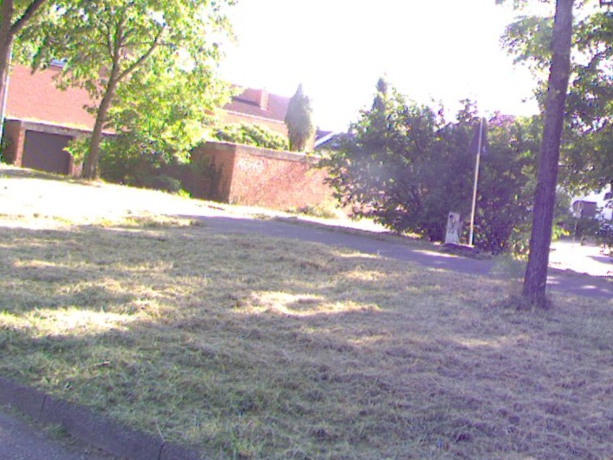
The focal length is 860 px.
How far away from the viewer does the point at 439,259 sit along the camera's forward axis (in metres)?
17.0

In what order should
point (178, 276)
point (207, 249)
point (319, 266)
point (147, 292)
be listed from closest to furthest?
point (147, 292) < point (178, 276) < point (319, 266) < point (207, 249)

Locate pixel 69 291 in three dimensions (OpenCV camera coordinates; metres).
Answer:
(-2.05, 0.51, 8.19)

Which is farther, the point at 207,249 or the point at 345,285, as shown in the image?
the point at 207,249

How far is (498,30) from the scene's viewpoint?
76.4 ft

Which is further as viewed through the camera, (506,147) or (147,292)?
(506,147)

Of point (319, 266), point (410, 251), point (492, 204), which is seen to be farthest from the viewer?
point (492, 204)

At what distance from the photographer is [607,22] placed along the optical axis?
889 inches

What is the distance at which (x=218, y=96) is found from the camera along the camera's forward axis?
108 ft

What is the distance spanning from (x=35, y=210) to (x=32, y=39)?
15.8 meters

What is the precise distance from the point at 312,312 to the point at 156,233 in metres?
8.39

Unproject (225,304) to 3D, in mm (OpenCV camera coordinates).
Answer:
(-705, 654, 8303)

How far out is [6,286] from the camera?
26.8ft

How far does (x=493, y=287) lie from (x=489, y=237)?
1155 centimetres

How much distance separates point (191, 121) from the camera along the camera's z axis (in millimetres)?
31863

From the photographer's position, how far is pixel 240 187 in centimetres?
3209

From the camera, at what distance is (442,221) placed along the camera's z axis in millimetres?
21317

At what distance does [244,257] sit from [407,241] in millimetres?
8515

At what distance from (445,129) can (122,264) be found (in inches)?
598

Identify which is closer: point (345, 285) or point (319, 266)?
point (345, 285)

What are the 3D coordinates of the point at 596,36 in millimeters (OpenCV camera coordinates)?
(8514, -5482, 24064)

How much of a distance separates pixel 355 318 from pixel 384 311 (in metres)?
0.83

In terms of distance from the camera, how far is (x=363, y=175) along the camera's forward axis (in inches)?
866
